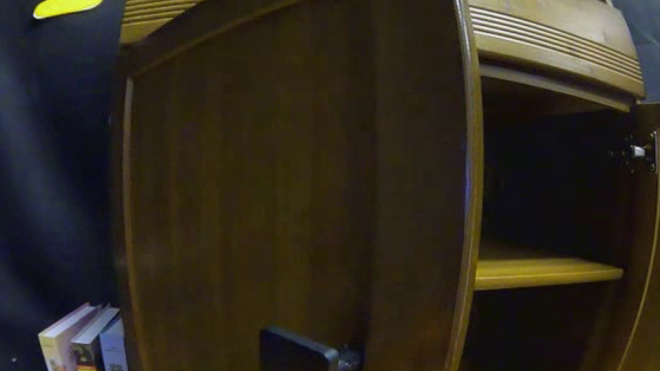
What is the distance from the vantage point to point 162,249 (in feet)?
0.848

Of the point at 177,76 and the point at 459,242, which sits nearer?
the point at 459,242

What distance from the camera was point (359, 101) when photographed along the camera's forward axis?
0.488ft

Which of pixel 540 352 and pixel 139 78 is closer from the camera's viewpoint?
pixel 139 78

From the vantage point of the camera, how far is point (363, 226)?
0.482 ft

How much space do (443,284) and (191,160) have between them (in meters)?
0.177

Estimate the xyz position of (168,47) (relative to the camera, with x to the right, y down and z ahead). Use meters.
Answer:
(-0.114, -0.120, 0.246)

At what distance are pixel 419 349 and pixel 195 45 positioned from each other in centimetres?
23.7

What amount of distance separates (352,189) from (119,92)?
25.5cm

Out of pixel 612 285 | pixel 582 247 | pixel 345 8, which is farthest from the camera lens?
pixel 582 247

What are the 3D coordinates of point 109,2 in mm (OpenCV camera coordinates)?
(-473, -501, 662)

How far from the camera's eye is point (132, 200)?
28.5 centimetres

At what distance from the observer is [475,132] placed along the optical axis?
122 mm

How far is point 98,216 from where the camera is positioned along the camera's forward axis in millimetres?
667

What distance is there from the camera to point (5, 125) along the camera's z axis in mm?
603

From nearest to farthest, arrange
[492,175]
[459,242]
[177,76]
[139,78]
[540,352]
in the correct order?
[459,242]
[177,76]
[139,78]
[540,352]
[492,175]

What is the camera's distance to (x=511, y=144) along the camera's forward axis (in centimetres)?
62.4

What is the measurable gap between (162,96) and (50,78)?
0.641 metres

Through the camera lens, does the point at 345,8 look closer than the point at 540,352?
Yes

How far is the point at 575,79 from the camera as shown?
0.325m

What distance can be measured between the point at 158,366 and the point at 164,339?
0.152ft

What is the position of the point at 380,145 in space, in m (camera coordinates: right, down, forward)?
(0.019, -0.017, 0.143)

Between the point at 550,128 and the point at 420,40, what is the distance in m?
0.490
